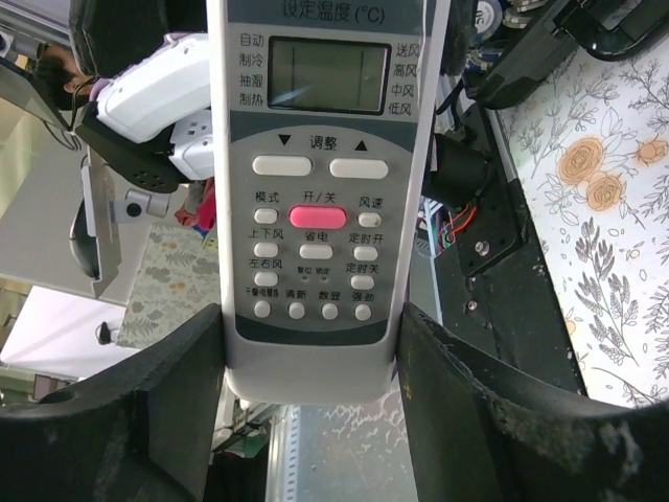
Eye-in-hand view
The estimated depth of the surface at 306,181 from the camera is 112 millimetres.
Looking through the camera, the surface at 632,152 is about 332 millimetres away.
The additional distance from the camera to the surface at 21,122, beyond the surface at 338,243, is 2837 millimetres.
